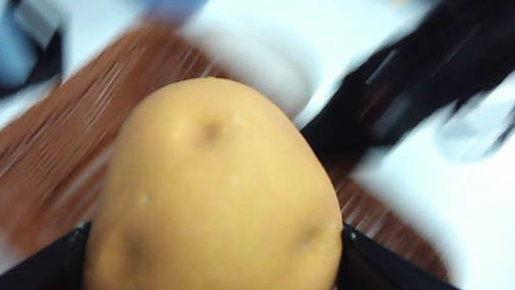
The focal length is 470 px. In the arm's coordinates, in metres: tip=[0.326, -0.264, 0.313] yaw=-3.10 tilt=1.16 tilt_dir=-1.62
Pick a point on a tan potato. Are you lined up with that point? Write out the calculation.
Tan potato: at (214, 248)
Spot straight below the gripper: (211, 238)
Error right in the image ≈ -0.006 m
Error up in the image ≈ -0.025 m
Image right, in the arm's axes = (cos(yaw), sin(yaw)) = (cos(-3.10), sin(-3.10)) = (-0.999, -0.042)
Image up, in the arm's axes = (-sin(yaw), cos(yaw)) = (0.042, -0.999)
Move = error right · image right + error up · image up = -0.006 · (-0.999, -0.042) + (-0.025) · (0.042, -0.999) = (0.005, 0.025) m
Target = tip + move = (0.326, -0.264) + (0.005, 0.025) = (0.331, -0.239) m
Distance to move = √(0.005² + 0.025²) = 0.025 m
Lined up (within 0.02 m)? 0.025 ≥ 0.02, so no
